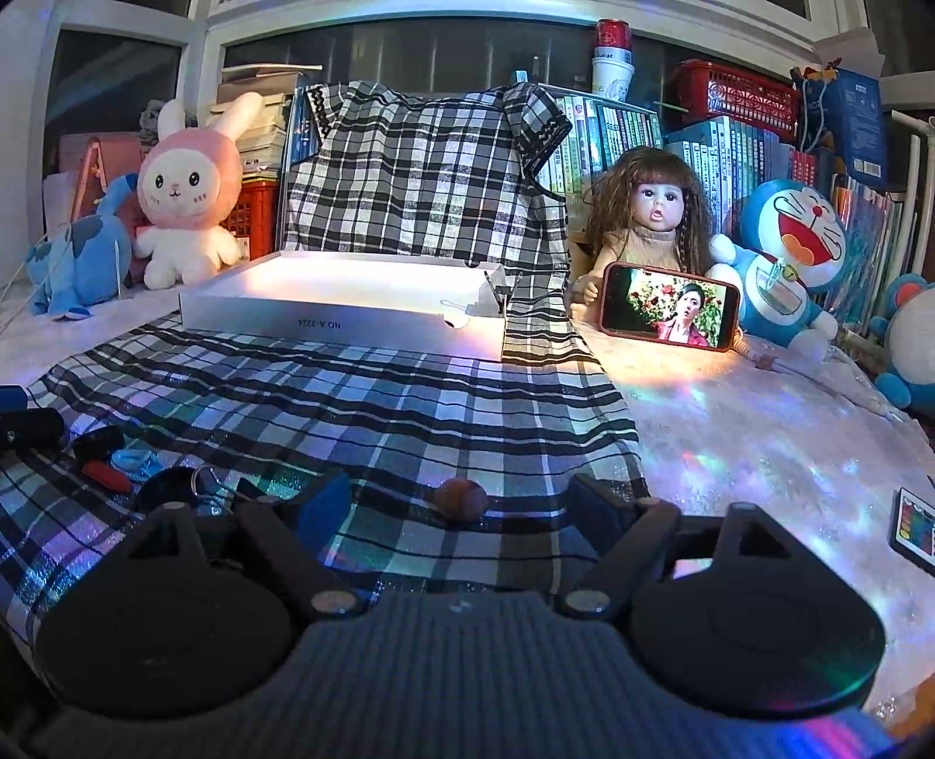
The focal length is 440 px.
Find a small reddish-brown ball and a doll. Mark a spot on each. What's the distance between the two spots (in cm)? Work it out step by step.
Small reddish-brown ball: at (459, 499), depth: about 18.1 cm
Doll: at (650, 217), depth: about 46.1 cm
Gap across the image: about 32.7 cm
Depth gap = 46.1 - 18.1 = 28.0 cm
Straight-line distance = sqrt(gap across the image^2 + depth gap^2) = sqrt(32.7^2 + 28.0^2) = 43.0 cm
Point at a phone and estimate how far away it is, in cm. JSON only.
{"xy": [654, 304], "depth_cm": 43.8}
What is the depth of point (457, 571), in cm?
15.4
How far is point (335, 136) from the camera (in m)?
0.548
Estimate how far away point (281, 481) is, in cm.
18.5
